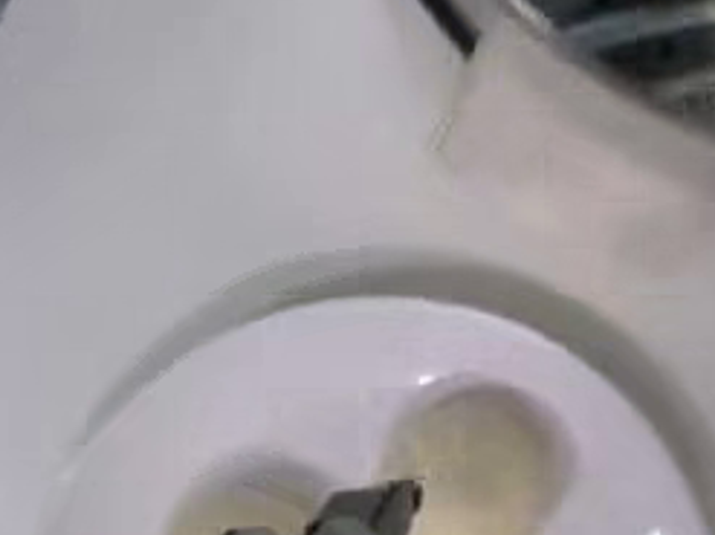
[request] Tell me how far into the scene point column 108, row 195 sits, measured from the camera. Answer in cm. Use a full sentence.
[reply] The distance between the lens and point column 108, row 195 is 47.2 centimetres.
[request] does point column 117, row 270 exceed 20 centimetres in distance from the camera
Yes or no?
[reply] yes
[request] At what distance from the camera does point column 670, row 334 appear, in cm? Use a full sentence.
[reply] The depth of point column 670, row 334 is 44.8 centimetres.
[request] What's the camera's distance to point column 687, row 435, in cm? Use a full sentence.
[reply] Seen from the camera, point column 687, row 435 lies at a depth of 44.3 centimetres.
